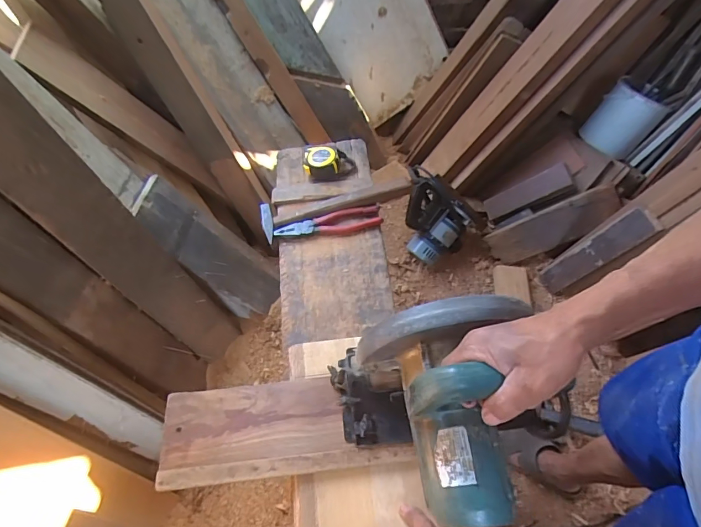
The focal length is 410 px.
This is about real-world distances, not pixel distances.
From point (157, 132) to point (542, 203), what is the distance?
3.615ft

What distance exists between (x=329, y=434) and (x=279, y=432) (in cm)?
6.6

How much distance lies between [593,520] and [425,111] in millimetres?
1288

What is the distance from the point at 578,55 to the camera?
42.38 inches

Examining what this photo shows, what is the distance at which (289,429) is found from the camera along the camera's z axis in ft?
1.764

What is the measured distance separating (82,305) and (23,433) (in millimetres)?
213

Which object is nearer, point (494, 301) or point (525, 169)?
point (494, 301)

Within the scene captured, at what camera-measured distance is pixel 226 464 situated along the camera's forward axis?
1.695ft

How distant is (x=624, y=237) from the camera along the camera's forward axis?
3.564 ft

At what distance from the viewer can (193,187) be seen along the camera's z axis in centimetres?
105.4

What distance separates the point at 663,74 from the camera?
1258 mm

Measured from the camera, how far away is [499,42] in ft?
3.915

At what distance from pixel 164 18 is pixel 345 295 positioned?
689 millimetres

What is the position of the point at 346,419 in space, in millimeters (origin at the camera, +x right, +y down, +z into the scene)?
(-5, 205, 539)

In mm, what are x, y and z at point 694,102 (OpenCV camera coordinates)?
(967, -452, 1151)

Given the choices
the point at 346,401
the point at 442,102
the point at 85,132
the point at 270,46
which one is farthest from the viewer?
the point at 442,102

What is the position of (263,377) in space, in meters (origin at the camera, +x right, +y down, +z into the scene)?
(-0.229, 0.300, 1.081)

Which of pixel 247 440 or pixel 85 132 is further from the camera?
pixel 85 132

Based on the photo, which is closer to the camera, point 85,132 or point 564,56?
point 85,132

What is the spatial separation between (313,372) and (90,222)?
471 mm

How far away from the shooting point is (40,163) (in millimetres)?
601

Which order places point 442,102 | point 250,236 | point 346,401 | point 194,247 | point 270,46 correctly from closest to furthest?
point 346,401 < point 194,247 < point 270,46 < point 250,236 < point 442,102

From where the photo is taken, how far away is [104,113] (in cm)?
85.7
